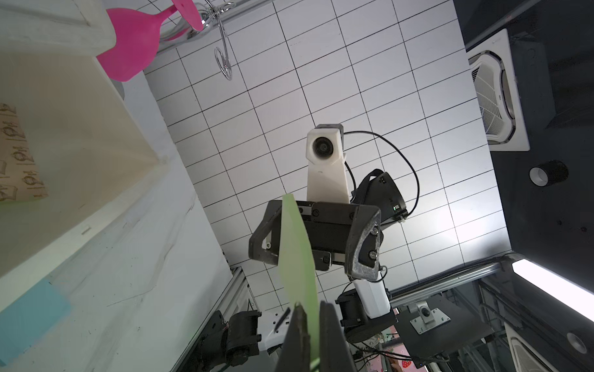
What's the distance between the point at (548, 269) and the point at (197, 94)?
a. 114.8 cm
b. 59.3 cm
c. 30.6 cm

a

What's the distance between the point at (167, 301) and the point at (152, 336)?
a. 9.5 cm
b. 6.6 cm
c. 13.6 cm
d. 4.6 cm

b

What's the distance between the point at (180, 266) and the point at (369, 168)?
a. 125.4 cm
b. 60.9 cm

b

